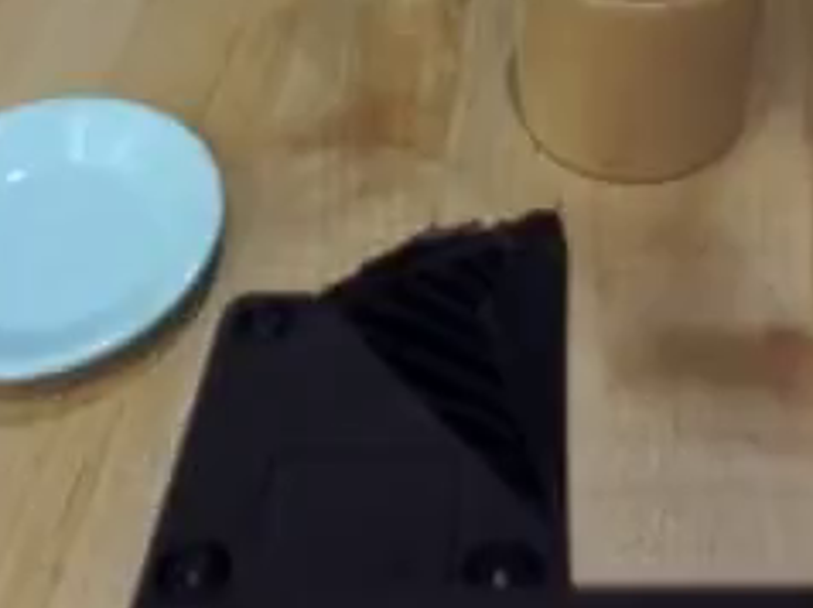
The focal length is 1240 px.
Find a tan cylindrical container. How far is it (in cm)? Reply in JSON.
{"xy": [643, 15], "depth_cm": 26.5}
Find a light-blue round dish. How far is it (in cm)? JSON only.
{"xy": [46, 237], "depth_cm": 28.5}
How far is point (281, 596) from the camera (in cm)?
13.0
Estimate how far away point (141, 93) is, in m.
0.321
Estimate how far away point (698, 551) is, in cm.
24.1
